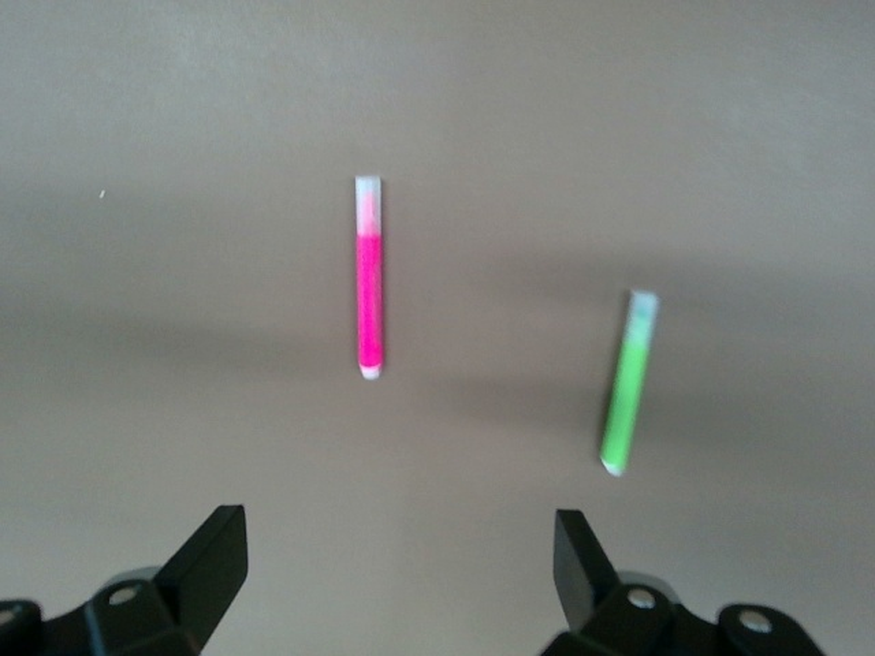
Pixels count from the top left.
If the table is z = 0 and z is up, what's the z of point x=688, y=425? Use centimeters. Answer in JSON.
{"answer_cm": 0}
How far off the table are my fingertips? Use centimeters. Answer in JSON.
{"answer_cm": 21}
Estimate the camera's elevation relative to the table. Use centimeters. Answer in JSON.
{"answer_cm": 35}
